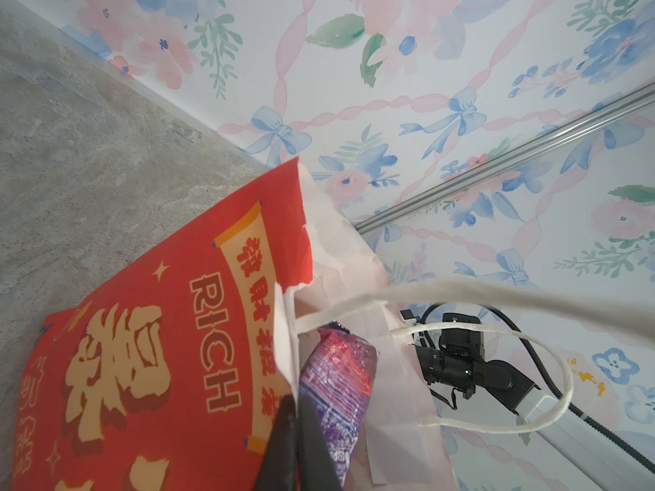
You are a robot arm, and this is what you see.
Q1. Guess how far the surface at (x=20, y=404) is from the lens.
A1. 17.0 cm

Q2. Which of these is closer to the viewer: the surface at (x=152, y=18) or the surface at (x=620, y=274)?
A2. The surface at (x=152, y=18)

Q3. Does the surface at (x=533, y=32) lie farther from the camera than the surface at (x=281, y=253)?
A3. Yes

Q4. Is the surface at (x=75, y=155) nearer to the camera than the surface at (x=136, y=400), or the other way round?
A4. The surface at (x=136, y=400)

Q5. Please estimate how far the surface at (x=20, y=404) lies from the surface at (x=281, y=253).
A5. 23.2 cm

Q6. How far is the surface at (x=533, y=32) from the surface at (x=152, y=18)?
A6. 61.4 cm

